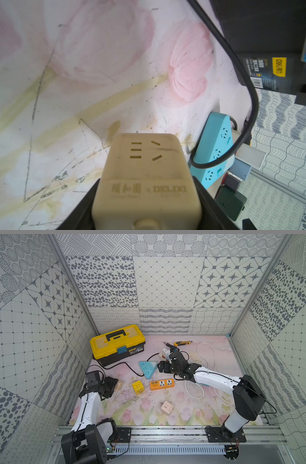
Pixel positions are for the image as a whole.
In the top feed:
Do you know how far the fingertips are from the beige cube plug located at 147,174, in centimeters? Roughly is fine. 3
